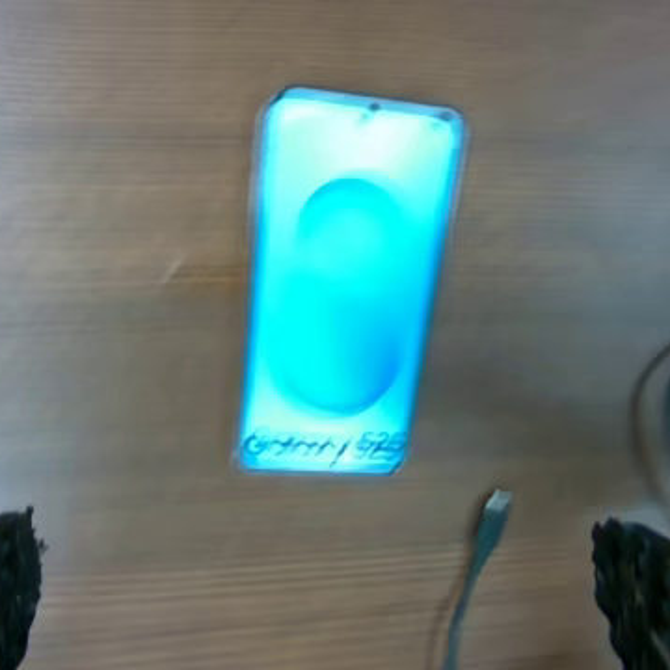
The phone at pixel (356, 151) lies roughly 6.1 in from the fingertips.
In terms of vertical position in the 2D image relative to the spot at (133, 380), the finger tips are further down.
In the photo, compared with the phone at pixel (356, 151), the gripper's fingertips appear lower.
